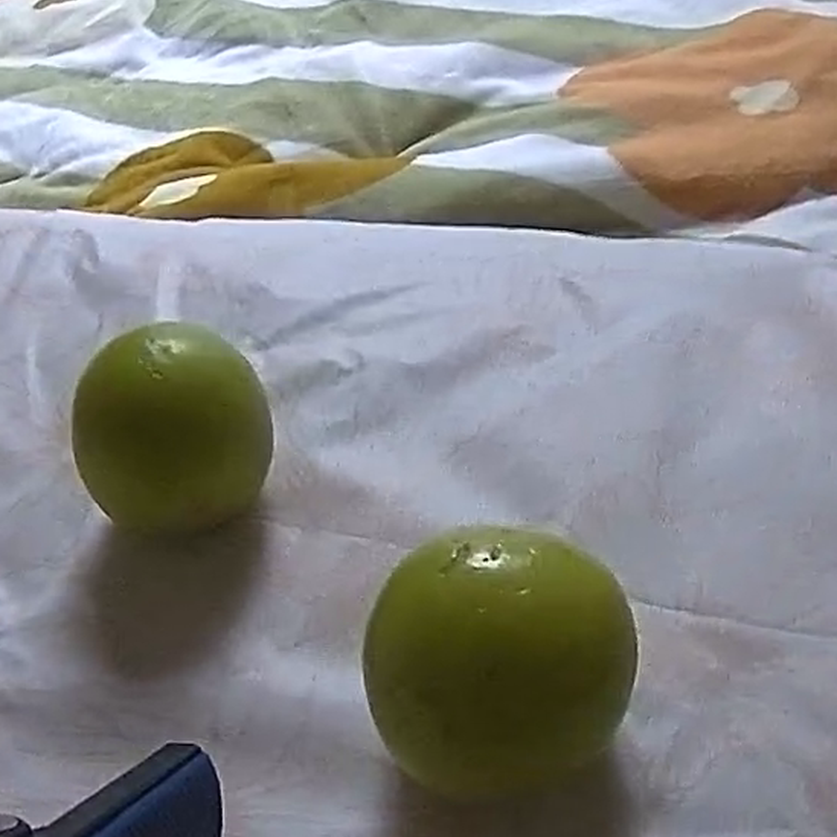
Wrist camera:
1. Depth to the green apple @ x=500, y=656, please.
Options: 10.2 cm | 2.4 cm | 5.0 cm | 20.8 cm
20.8 cm
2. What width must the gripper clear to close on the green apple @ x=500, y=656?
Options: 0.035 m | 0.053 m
0.053 m
